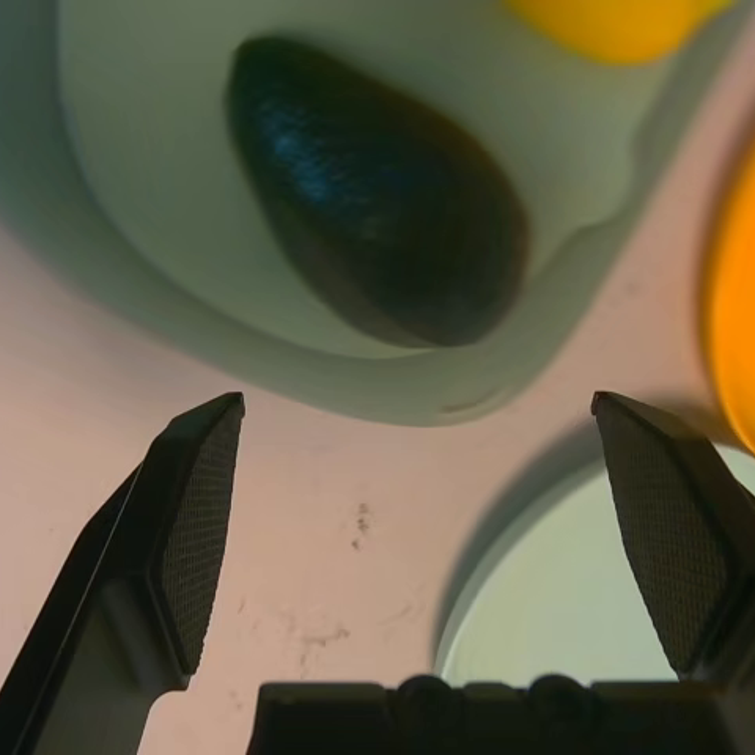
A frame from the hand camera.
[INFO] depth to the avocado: 182 mm.
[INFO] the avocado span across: 66 mm.
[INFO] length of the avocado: 116 mm.
